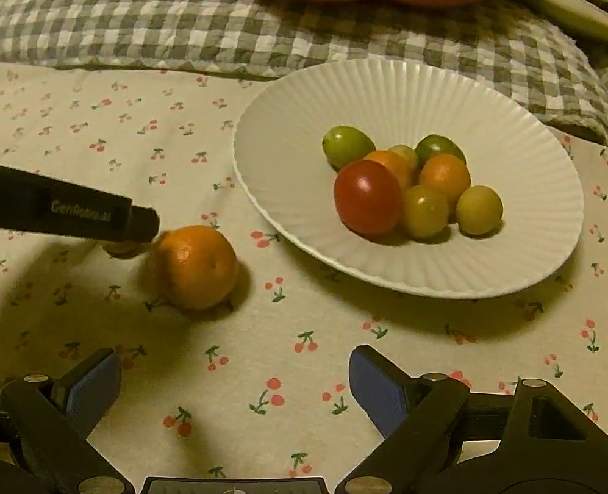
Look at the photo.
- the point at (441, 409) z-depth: 8.3 centimetres
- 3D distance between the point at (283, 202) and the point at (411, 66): 17.5 centimetres
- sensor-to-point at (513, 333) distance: 21.7 centimetres
